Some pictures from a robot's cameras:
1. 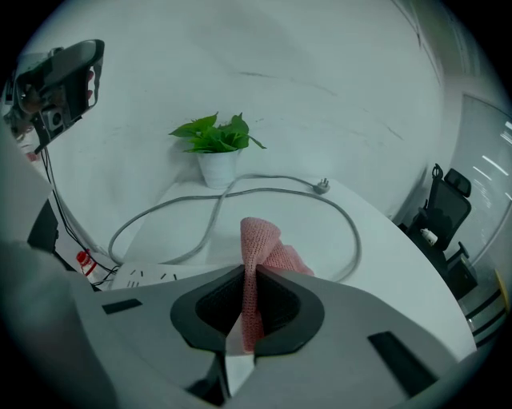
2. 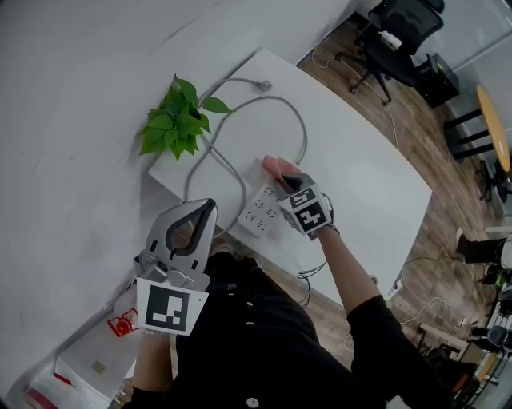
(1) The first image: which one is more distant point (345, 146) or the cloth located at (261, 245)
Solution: point (345, 146)
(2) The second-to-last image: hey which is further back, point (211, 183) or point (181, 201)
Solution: point (211, 183)
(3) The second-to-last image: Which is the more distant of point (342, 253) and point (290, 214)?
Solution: point (290, 214)
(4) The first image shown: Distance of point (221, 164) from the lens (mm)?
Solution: 273
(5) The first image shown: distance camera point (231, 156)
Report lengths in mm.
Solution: 270
